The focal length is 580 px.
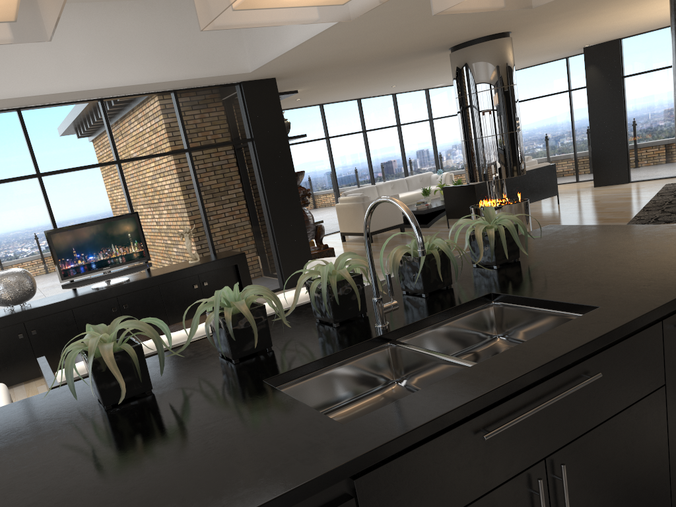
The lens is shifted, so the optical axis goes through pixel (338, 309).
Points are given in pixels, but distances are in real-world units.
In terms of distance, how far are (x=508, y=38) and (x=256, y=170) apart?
12.1 ft

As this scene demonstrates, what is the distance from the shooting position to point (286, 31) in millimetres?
5883

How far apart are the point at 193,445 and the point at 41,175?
20.0 ft

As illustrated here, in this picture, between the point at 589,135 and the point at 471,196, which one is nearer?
the point at 471,196

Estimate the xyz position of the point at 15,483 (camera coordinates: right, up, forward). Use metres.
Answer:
(-0.71, -0.38, 1.28)

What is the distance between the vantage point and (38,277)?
6511mm

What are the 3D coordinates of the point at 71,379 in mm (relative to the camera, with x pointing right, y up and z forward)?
(-690, -183, 1510)

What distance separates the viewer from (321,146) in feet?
41.3

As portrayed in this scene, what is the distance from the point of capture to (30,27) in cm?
149

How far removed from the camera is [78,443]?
1.42 meters

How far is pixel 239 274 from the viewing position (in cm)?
691

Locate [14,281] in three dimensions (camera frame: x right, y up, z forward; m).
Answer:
(-3.22, 0.28, 5.80)

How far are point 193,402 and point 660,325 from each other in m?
1.28

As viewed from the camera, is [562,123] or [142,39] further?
[562,123]

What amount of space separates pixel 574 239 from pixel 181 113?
5721 millimetres

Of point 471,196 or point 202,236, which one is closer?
point 202,236

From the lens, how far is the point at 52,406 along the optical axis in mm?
1731

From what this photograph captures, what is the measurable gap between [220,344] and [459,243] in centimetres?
754

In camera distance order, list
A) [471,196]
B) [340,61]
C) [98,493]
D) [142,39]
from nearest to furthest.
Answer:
1. [98,493]
2. [142,39]
3. [340,61]
4. [471,196]

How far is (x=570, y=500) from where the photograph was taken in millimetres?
1469

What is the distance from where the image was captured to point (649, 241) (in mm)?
2287

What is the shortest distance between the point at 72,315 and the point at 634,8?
8.00m

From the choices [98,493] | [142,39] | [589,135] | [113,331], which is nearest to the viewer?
[98,493]
